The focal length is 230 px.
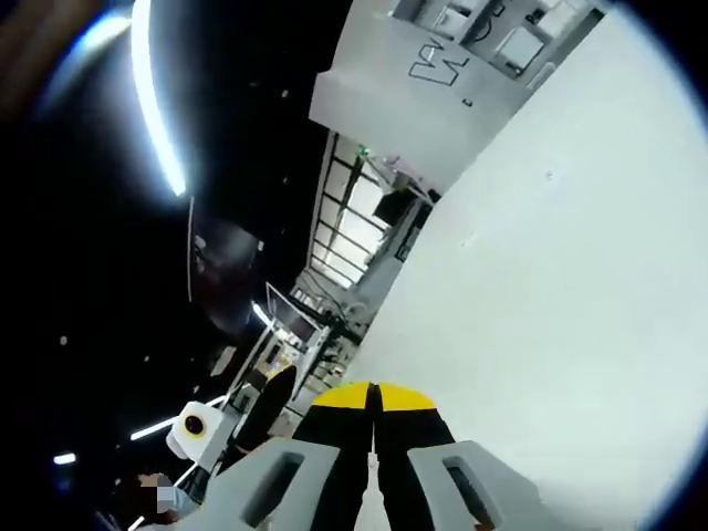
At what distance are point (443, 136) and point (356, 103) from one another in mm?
1029

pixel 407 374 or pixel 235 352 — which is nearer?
pixel 407 374

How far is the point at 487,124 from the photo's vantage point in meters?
1.805

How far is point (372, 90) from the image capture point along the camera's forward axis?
76.25 inches

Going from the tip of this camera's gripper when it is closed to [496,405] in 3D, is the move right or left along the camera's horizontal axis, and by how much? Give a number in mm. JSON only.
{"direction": "right", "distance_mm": 97}

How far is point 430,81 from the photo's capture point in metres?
1.718

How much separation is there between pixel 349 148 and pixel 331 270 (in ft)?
10.213

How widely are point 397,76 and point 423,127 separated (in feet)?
2.158

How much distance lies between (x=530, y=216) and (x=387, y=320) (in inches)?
19.55

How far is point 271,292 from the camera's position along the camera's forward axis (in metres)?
0.754

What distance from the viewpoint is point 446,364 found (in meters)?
0.268

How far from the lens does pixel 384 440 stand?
61 mm

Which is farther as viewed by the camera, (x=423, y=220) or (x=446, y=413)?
(x=423, y=220)

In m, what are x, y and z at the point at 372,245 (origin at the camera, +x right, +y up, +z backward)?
(0.094, 0.630, -4.862)

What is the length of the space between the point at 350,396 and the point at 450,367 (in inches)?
8.11

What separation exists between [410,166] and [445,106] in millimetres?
852

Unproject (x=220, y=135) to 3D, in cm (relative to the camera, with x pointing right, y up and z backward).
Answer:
(-149.7, 142.2, -170.4)

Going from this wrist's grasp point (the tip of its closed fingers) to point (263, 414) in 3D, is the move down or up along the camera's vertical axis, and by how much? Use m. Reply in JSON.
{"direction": "down", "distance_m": 0.096}

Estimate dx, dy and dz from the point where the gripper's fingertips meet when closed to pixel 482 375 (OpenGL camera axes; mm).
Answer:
(102, -44, -67)

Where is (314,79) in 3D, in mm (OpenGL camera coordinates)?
(-641, 2369, -2019)

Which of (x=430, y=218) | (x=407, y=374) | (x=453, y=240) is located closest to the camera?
(x=407, y=374)

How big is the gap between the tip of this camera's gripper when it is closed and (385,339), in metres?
0.466

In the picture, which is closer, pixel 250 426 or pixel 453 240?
pixel 250 426

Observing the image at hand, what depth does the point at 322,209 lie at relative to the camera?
185.49 inches

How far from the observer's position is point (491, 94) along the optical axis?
1559 mm

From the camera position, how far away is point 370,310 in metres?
3.404

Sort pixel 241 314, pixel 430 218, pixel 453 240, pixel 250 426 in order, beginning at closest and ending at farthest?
pixel 250 426
pixel 453 240
pixel 241 314
pixel 430 218
